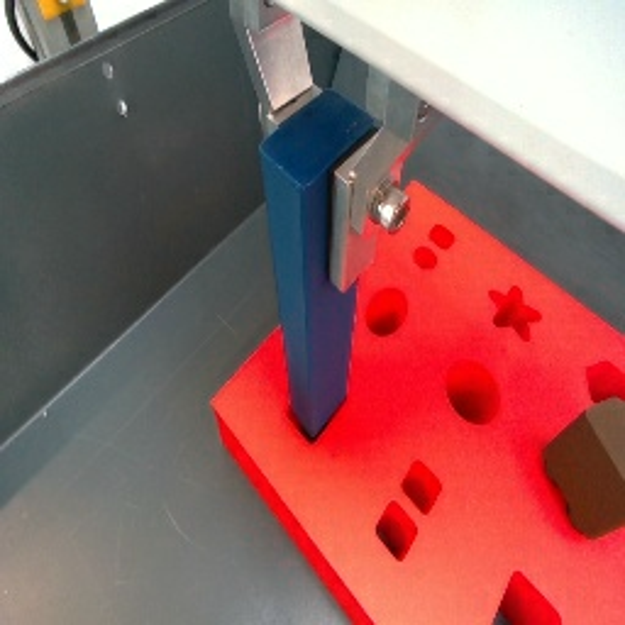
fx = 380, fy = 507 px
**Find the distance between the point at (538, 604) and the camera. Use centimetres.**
The depth is 20.0cm.

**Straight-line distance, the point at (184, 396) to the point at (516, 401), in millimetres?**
It comes to 234mm.

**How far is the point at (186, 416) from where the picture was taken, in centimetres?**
Around 28.5cm.

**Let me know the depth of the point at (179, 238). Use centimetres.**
Maybe 33.0cm.

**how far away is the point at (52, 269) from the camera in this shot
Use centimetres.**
Looks like 26.0cm.

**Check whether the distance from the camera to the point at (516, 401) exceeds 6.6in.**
yes

